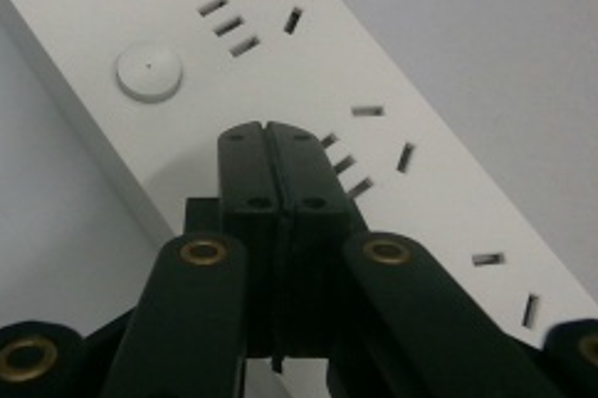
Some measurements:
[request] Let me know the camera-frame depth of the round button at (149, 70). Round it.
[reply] 12 cm
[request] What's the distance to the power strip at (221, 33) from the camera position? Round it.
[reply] 13 cm
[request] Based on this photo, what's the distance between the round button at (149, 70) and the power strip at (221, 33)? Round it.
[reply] 2 cm
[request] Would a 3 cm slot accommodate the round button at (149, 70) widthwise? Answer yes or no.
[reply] Yes
